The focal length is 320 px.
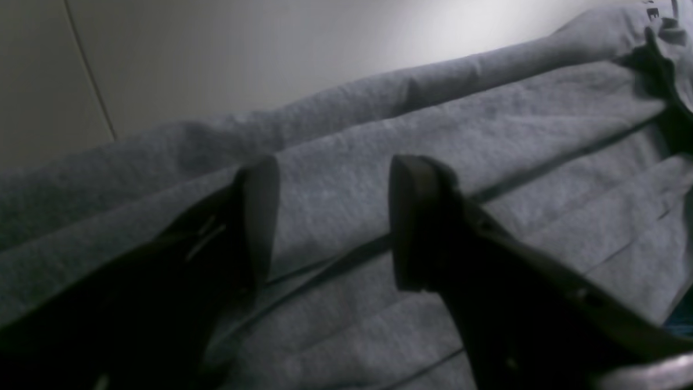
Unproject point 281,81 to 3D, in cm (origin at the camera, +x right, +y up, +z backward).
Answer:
(-3.2, 5.6, -15.5)

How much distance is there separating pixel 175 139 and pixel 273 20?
0.082 meters

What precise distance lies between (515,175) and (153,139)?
188mm

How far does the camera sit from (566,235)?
198 mm

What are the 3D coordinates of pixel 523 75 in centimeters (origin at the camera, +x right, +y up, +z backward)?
(11.5, 7.8, -20.5)

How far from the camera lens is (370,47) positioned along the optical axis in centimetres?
17.5

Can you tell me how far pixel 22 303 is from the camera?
102mm

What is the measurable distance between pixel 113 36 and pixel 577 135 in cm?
26.8

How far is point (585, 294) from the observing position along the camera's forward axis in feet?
0.183

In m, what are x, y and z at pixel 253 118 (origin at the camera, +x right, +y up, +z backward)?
(-0.039, 0.032, -0.133)

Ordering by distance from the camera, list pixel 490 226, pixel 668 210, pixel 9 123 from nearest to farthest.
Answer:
pixel 490 226 → pixel 9 123 → pixel 668 210

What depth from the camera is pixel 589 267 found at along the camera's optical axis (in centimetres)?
20.1

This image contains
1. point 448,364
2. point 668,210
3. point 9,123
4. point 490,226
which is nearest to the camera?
point 490,226

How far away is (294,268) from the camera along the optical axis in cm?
13.1

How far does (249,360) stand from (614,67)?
316 millimetres

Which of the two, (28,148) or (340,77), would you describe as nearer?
(28,148)

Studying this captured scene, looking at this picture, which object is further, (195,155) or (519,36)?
(519,36)

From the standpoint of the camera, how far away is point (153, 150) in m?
0.120

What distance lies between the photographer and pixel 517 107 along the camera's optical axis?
19.8 centimetres

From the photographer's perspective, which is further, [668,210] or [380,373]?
[668,210]

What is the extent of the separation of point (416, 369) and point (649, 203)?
0.721ft

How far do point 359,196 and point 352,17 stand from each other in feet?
0.342

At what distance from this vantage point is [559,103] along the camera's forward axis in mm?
212
